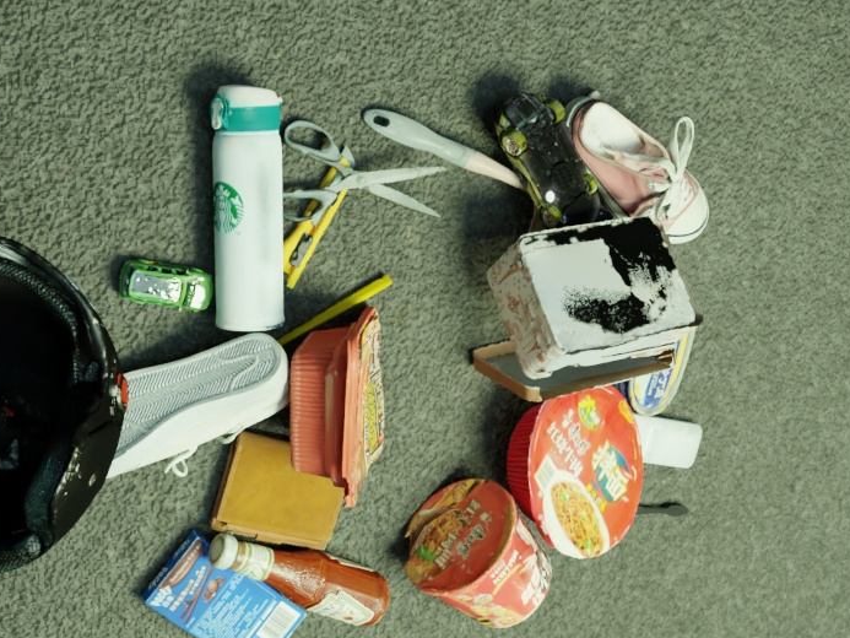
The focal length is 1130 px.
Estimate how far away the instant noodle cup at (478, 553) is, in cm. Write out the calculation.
Opposite edges: (485, 478), (486, 625)
True span across the line of sight ≈ 15.6 cm
Span in pixels = √((486 − 485)² + (625 − 478)²) = 147 px
Distance from the camera = focal length × true span ÷ span in pixels = 1130 × 15.6 ÷ 147 = 119.9 cm
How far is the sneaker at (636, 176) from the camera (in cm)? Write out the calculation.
Opposite edges: (590, 92), (700, 234)
True span across the line of sight ≈ 18.8 cm
Span in pixels = √((700 − 590)² + (234 − 92)²) = 180 px
Distance from the camera = focal length × true span ÷ span in pixels = 1130 × 18.8 ÷ 180 = 118.0 cm
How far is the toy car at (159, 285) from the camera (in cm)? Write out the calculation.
Opposite edges: (118, 277), (212, 292)
True span across the line of sight ≈ 8.9 cm
Span in pixels = √((212 − 118)² + (292 − 277)²) = 95 px
Distance from the camera = focal length × true span ÷ span in pixels = 1130 × 8.9 ÷ 95 = 105.9 cm
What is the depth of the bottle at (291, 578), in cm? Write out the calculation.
Opposite edges: (210, 542), (387, 609)
True span across the line of sight ≈ 19.3 cm
Span in pixels = √((387 − 210)² + (609 − 542)²) = 189 px
Distance from the camera = focal length × true span ÷ span in pixels = 1130 × 19.3 ÷ 189 = 115.4 cm
